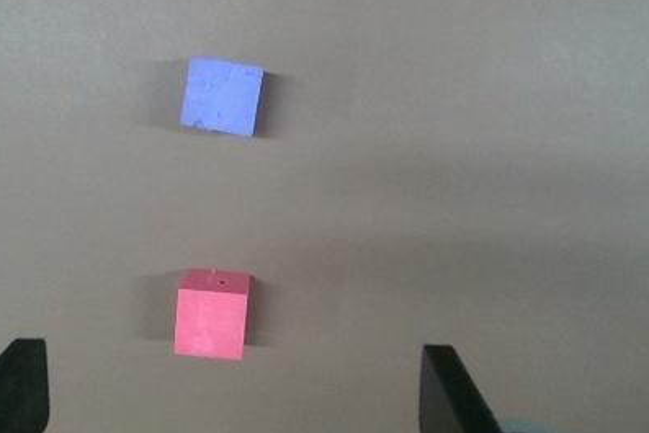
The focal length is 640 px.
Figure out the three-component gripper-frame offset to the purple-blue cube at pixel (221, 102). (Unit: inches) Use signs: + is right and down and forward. (-1.4, -2.5, 14.7)
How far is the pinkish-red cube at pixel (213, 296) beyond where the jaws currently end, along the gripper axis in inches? 14.6
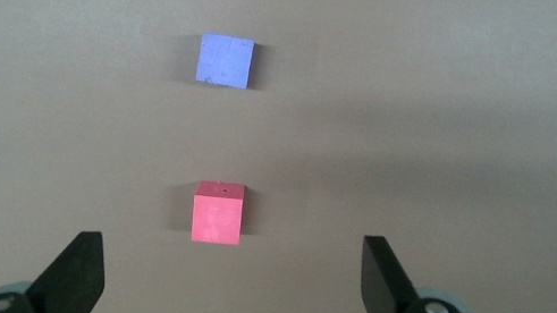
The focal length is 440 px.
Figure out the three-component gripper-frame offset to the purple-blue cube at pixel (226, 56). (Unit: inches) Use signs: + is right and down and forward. (-1.2, -3.0, 14.4)
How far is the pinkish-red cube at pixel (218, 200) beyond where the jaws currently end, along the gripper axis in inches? 14.4
